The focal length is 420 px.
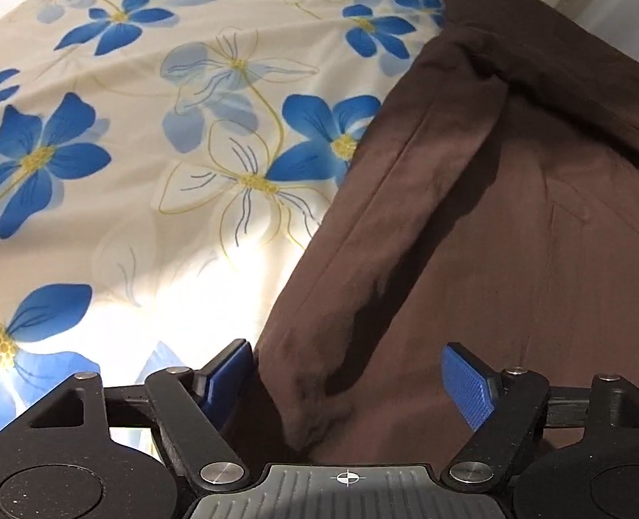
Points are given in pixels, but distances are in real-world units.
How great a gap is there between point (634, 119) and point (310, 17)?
0.341 meters

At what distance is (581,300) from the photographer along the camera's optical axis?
8.83 inches

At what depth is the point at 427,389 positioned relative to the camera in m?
0.176

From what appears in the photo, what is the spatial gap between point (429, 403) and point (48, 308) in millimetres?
186

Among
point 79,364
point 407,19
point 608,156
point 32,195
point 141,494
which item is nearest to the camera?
point 141,494

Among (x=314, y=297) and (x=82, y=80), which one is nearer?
(x=314, y=297)

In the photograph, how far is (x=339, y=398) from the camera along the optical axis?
0.555 feet

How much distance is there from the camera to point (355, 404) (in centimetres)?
17.1

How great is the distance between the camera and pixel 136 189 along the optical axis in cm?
21.9

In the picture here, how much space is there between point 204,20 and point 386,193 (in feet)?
0.811

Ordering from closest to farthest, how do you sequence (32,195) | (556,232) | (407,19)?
(32,195) < (556,232) < (407,19)

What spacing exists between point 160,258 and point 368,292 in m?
0.105

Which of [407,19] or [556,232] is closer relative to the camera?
[556,232]

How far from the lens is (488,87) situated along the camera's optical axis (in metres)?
0.285

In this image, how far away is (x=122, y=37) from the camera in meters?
0.286

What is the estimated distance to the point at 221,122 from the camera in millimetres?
256

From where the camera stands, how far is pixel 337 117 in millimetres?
280

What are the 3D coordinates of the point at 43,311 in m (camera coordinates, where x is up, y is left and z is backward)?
(-0.027, 0.137, -0.174)

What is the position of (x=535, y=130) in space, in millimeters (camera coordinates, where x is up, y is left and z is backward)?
(105, -176, -298)

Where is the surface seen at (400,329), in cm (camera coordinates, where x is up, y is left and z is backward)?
(-3.3, -3.7, -19.1)

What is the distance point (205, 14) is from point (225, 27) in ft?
0.105

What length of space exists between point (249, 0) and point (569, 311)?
382 mm
